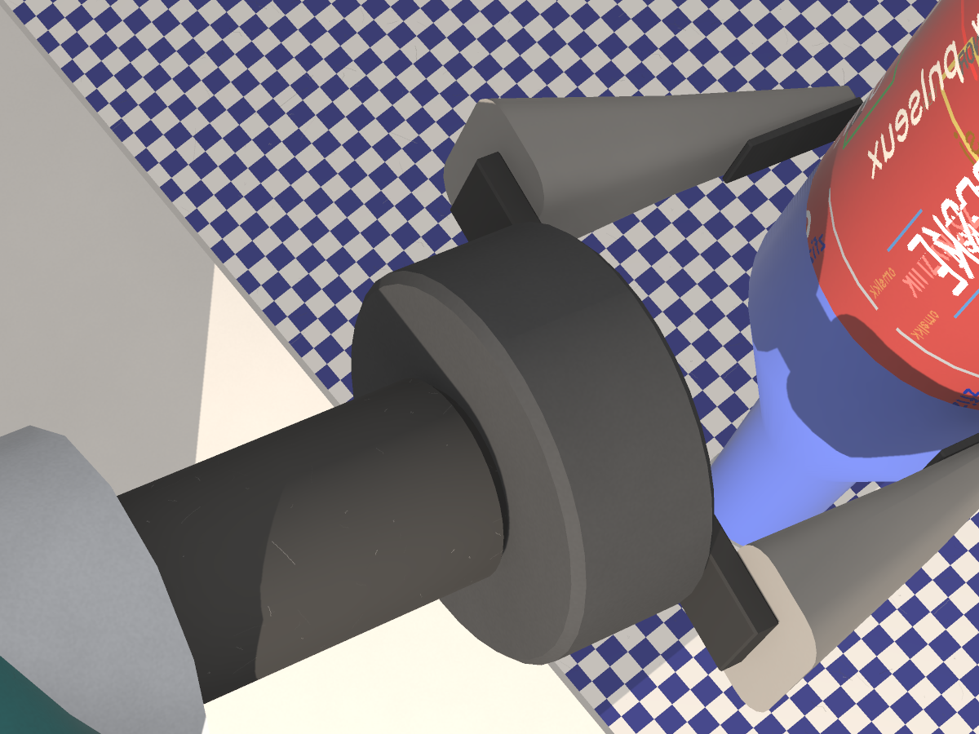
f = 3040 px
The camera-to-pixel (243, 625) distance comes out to 556 mm.
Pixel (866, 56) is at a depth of 1742 mm.
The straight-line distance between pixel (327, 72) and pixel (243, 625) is 1247 mm.
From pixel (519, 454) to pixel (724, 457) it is 189 mm.
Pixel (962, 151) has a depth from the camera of 582 mm.
